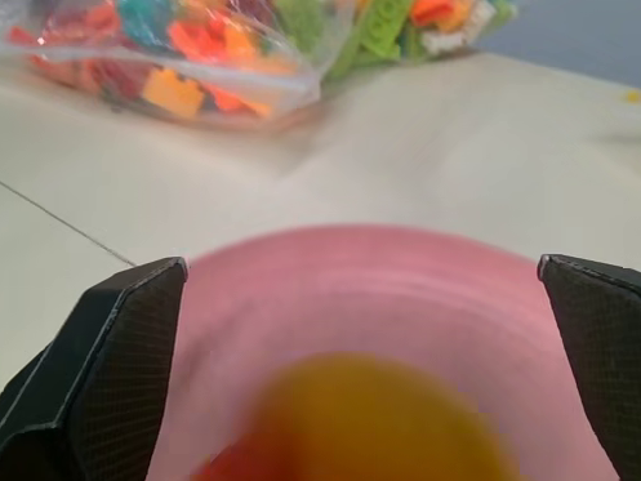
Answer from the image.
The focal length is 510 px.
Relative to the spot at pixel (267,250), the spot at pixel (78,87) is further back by 0.12 m.
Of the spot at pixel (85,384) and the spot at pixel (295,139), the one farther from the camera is the spot at pixel (295,139).
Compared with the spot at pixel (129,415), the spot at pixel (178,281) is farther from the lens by 0.03 m.
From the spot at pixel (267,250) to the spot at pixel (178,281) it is 0.10 m.
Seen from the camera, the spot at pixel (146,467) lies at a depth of 0.08 m.
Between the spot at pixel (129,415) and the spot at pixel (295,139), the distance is 0.25 m.
